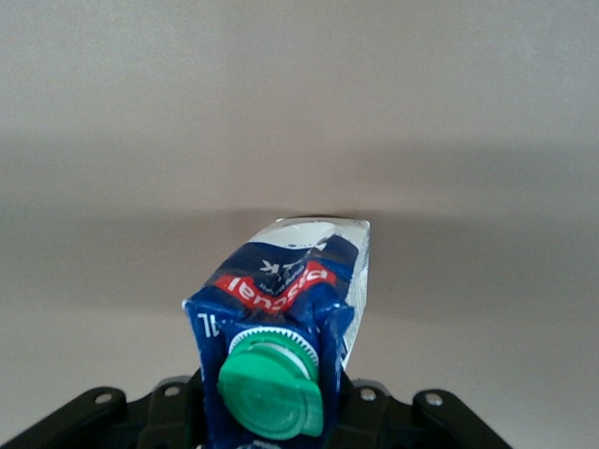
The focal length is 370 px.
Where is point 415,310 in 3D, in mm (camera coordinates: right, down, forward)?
(101, 75, 321)

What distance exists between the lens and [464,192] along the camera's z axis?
283 millimetres

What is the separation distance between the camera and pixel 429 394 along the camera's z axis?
0.109 metres

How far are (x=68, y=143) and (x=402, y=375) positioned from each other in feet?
1.134

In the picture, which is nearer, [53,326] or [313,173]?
[313,173]

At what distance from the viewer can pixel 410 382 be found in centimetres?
34.8

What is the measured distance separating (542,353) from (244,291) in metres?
0.330

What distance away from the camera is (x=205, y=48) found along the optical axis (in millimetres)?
257

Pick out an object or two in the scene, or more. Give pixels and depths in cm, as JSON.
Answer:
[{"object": "green cap", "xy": [273, 389], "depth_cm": 10.3}]

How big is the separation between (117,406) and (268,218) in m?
0.201

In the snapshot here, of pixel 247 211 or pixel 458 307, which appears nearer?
pixel 247 211

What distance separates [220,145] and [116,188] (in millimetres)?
93

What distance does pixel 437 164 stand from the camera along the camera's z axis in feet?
0.908

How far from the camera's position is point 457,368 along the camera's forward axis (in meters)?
0.340

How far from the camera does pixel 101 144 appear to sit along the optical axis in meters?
0.284

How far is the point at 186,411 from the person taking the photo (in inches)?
4.15

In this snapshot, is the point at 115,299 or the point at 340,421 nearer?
the point at 340,421

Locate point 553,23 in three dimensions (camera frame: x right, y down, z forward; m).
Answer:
(0.166, -0.131, 0.242)
